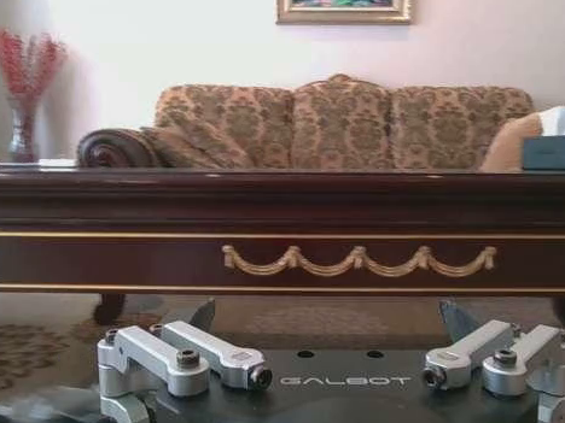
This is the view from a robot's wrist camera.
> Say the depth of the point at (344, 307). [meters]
The depth is 1.69 m.
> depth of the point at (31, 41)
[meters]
Depth: 2.82 m.
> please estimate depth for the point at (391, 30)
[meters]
The camera is 2.70 m from the point at (391, 30).
